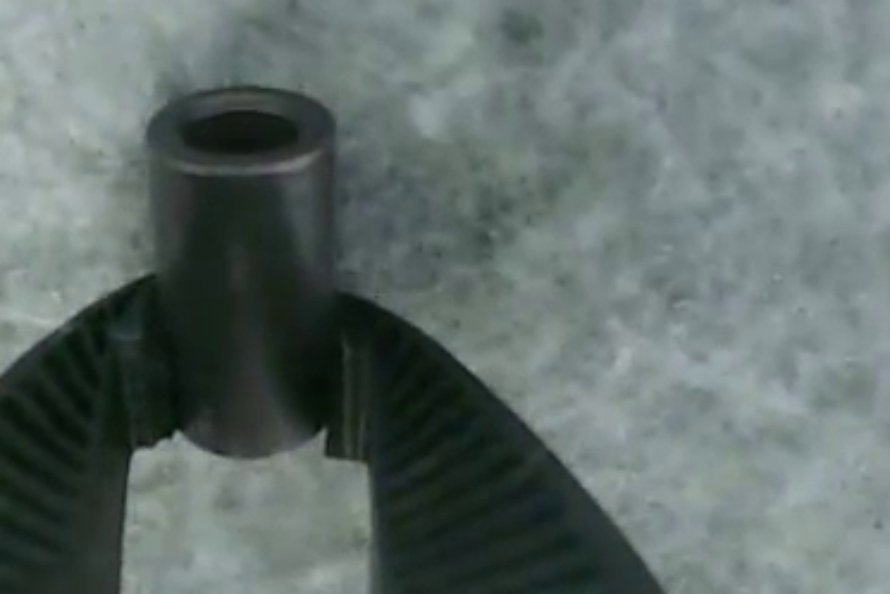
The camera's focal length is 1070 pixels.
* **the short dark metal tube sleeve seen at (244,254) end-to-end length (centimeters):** 4
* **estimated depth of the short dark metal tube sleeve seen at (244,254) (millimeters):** 103
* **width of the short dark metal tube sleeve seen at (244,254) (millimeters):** 18
